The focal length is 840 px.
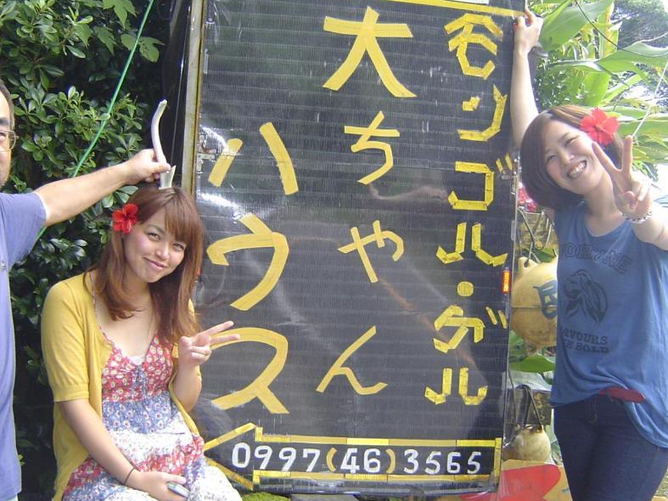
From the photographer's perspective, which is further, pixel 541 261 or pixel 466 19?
pixel 541 261

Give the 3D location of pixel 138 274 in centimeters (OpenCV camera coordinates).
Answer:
(-65, 8, 277)

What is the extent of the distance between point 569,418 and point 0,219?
2.03 m

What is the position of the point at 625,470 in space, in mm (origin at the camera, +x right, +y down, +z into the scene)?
(976, 736, 2833)

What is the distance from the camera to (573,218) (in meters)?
3.09

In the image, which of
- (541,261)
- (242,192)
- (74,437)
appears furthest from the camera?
(541,261)

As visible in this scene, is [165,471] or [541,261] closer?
[165,471]

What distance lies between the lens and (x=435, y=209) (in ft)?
11.6

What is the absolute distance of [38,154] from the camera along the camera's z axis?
10.7ft

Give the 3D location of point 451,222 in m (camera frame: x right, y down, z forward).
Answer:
(0.49, -0.12, 3.54)

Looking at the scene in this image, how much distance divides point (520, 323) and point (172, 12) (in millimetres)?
2082

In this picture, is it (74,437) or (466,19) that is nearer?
(74,437)

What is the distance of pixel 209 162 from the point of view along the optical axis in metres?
3.34

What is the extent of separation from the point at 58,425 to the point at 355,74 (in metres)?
1.78

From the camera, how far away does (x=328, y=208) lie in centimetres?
345

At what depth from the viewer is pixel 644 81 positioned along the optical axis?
4402 millimetres

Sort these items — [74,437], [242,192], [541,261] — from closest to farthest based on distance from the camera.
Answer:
[74,437], [242,192], [541,261]

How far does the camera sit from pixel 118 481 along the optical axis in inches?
104

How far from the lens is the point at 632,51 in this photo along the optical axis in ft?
12.6

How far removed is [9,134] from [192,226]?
703mm

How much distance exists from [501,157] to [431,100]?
1.25ft

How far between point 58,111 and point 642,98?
3.29 meters

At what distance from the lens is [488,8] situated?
3556 millimetres
